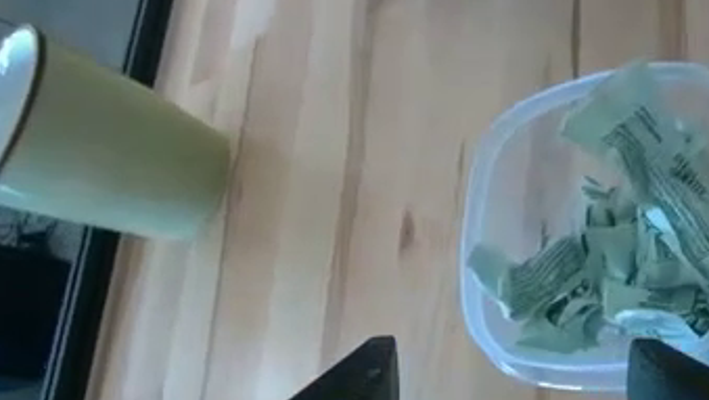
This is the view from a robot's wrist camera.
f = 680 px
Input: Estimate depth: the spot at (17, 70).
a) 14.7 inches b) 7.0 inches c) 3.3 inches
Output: a)
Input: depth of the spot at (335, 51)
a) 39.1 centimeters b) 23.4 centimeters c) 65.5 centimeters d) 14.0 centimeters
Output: a)
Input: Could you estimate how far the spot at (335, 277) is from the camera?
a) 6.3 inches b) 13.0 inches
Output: b)
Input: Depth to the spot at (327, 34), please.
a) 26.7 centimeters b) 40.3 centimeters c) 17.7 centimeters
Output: b)
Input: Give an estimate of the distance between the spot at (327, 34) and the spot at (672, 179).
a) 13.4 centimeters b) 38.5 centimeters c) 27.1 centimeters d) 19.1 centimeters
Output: c)
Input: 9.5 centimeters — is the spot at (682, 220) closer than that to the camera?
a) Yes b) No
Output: b)
